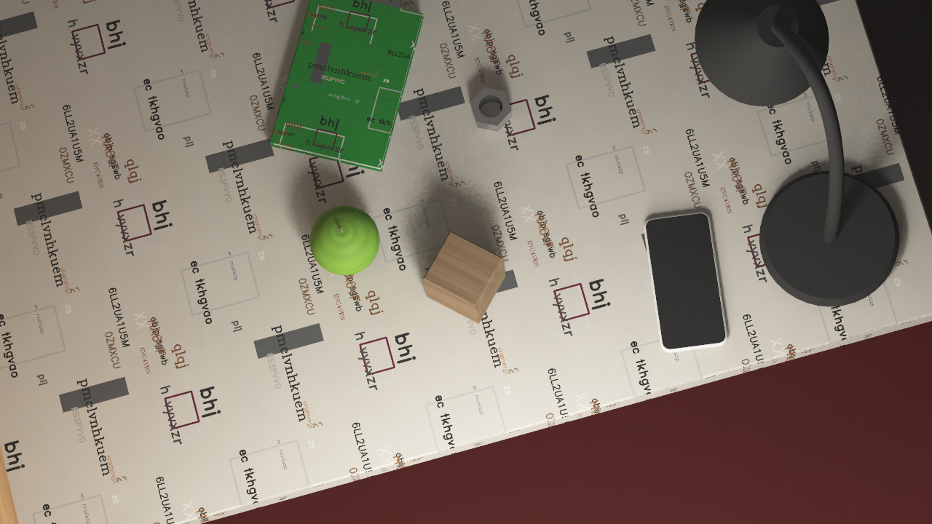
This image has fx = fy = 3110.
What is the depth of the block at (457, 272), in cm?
328.8
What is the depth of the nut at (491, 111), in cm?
332.2
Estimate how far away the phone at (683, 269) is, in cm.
329.6
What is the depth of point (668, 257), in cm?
318.5
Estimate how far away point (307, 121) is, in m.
3.23
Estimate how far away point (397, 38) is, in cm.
325.5
